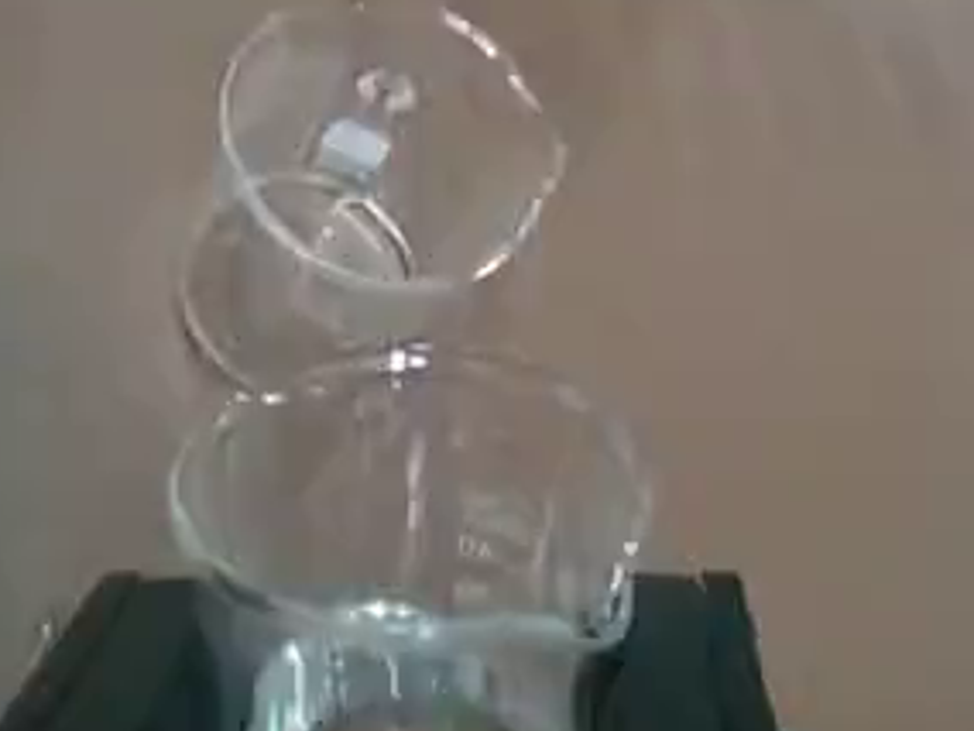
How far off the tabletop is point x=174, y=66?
It's 0.0 cm up.

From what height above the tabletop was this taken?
It's 35.1 cm up.

